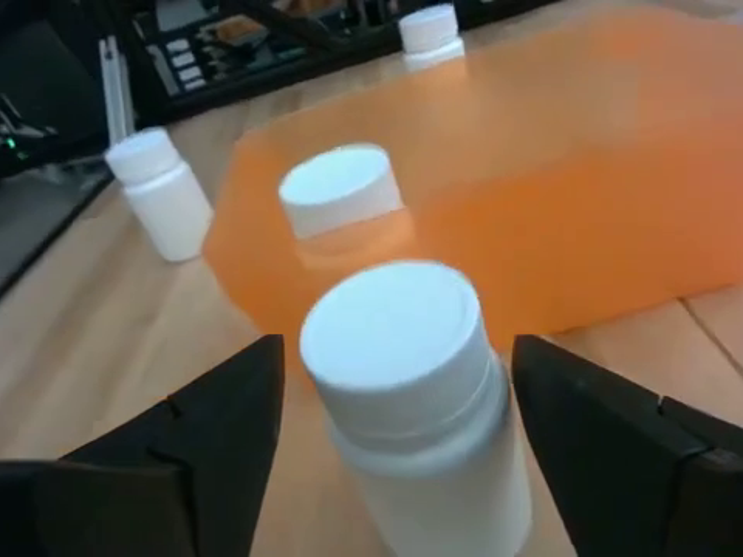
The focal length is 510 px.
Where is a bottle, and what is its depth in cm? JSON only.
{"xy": [401, 361], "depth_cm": 8.7}
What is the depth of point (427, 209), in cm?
13.6
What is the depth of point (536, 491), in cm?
13.3
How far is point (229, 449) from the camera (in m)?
0.074
